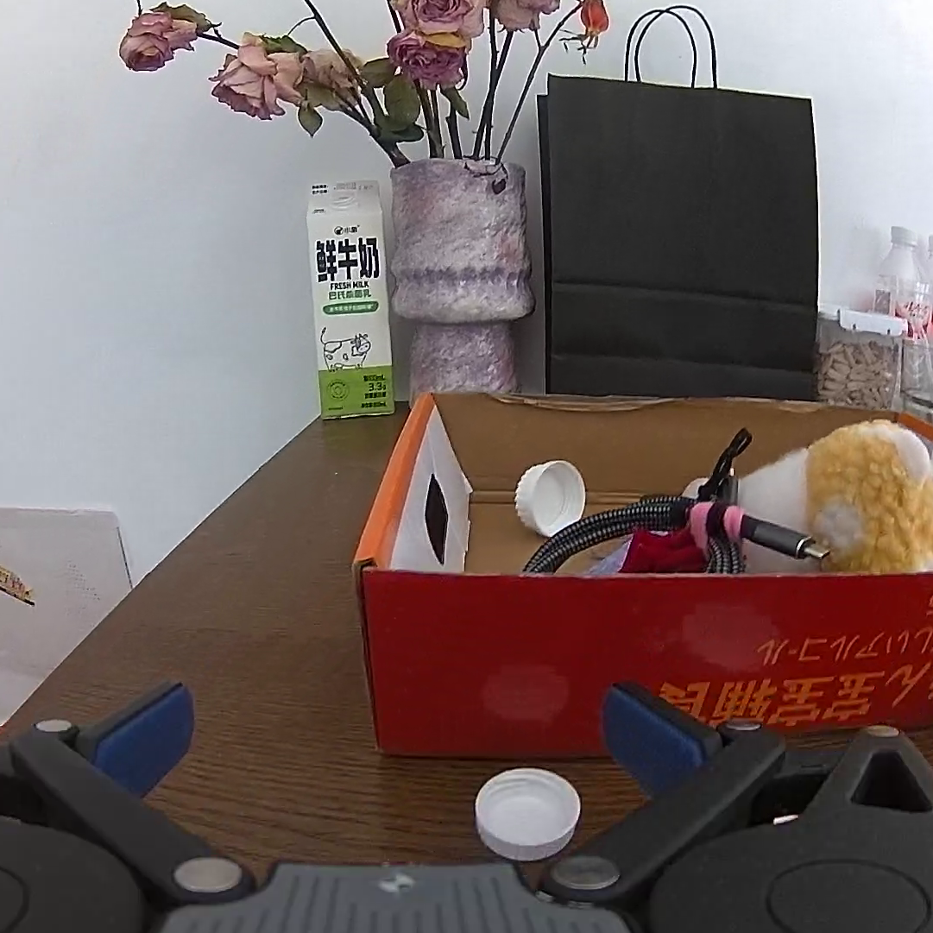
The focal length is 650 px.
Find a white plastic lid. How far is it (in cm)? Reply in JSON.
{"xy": [526, 809], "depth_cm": 17.1}
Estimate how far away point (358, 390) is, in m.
0.620
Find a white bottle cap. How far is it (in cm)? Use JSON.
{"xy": [550, 497], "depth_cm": 34.6}
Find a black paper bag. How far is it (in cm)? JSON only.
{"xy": [679, 197], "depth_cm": 47.8}
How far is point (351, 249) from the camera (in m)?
0.567
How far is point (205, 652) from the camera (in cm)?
27.1
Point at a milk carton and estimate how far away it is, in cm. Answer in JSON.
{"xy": [353, 364], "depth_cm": 61.0}
